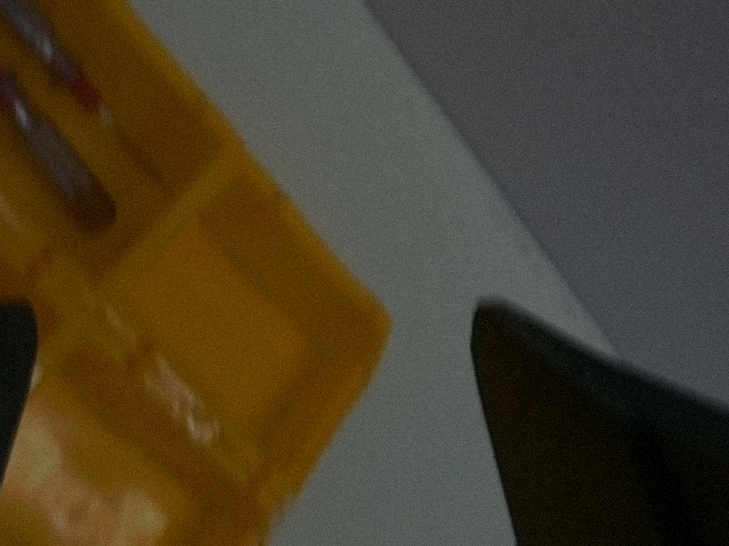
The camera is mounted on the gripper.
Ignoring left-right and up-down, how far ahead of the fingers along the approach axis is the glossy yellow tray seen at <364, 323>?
14.7 cm forward.

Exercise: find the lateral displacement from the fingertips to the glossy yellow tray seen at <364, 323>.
My estimate is 5.6 cm right.

